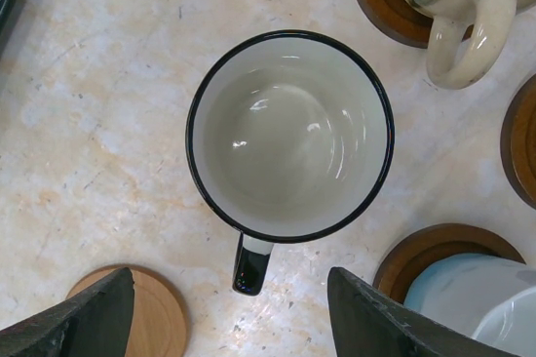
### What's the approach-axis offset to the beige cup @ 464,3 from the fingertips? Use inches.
5.2 in forward.

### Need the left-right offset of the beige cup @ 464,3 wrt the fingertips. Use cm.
11.4 cm to the right, approximately.

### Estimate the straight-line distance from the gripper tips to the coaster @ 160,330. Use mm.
Around 162 mm to the coaster @ 160,330.

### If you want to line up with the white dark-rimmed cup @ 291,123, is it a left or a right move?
Right, no doubt.

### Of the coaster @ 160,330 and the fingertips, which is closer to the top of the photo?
The fingertips are nearer the top of the photo than the coaster @ 160,330.

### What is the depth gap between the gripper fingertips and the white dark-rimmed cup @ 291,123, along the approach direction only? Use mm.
142 mm in the pointing direction.

